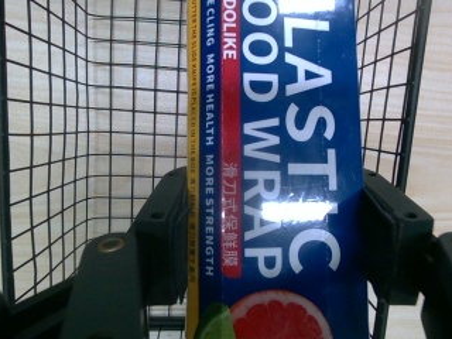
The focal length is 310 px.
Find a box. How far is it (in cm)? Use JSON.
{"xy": [278, 286], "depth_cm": 7.7}
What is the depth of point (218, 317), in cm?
7.5
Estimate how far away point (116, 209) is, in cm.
18.8
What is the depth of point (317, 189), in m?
0.081
